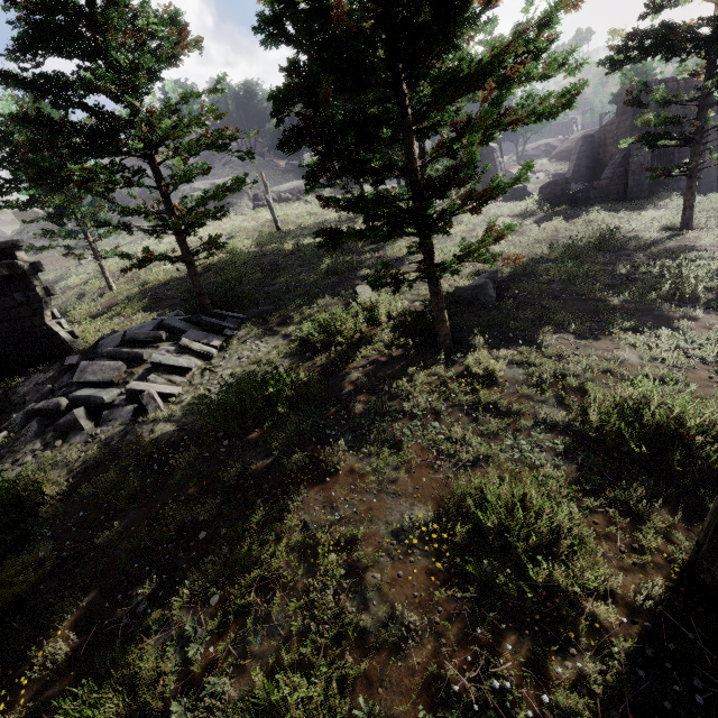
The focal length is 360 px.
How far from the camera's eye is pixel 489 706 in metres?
3.24

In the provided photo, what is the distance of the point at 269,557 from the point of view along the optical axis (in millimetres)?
4859

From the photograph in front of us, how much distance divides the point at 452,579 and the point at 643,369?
5369 mm

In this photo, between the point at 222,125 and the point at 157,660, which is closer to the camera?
the point at 157,660

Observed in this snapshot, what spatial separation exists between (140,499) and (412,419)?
5133 mm

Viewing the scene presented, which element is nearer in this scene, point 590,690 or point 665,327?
point 590,690

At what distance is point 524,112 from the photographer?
666cm

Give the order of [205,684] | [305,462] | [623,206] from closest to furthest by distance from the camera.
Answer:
[205,684] < [305,462] < [623,206]

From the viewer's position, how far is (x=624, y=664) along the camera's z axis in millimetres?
3389

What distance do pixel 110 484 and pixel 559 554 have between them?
25.3ft

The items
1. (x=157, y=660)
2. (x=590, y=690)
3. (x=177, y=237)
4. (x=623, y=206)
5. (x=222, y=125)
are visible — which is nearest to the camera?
(x=590, y=690)

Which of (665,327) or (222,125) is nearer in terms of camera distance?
(665,327)

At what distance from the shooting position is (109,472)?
23.1ft

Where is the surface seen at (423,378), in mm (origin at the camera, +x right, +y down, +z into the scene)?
(1370, 417, 7625)

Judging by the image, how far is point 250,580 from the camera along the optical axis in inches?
184

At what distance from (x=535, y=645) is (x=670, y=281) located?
10038 mm

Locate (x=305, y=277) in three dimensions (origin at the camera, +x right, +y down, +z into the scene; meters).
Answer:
(-2.32, -3.53, 15.60)

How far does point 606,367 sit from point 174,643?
8.19 meters

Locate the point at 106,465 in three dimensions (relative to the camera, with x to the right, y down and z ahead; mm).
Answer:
(-5351, 2243, 7594)

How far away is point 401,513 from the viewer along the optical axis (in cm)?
498

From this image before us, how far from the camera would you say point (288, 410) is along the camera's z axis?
762 centimetres

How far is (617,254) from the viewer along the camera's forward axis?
1333cm

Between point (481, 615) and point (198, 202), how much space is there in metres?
12.7
